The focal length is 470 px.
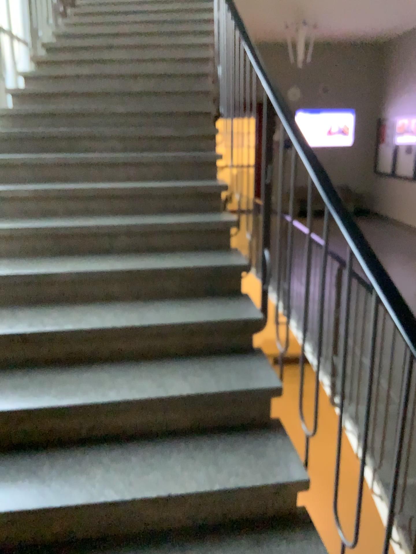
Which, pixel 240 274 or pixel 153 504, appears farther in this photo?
pixel 240 274

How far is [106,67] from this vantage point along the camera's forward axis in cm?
407

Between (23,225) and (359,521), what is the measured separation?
6.72 ft

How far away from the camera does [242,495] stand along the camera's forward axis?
4.90ft

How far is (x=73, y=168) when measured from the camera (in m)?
2.92

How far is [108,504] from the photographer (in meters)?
1.43

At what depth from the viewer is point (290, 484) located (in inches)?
59.1

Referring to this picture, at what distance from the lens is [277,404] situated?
1776mm

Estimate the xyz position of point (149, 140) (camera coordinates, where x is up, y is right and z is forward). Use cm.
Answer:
(89, -39, 323)

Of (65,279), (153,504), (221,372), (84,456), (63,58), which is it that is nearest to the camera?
(153,504)

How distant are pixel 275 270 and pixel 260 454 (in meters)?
0.67

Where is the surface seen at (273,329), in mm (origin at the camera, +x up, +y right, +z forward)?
(-229, 260, 1860)

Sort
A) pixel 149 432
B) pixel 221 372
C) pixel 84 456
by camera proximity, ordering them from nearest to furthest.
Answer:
pixel 84 456 → pixel 149 432 → pixel 221 372

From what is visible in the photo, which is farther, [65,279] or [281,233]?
[65,279]

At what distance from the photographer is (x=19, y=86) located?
3.70m

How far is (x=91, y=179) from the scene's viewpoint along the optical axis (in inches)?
112

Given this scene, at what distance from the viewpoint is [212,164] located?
306 cm

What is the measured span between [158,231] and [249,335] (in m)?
0.78

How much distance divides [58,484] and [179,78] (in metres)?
3.34

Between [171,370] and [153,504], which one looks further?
[171,370]

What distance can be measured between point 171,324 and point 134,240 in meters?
0.66

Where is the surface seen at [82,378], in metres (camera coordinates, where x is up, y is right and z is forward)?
(-0.41, -0.48, 1.80)

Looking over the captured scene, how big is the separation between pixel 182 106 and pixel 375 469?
288 centimetres
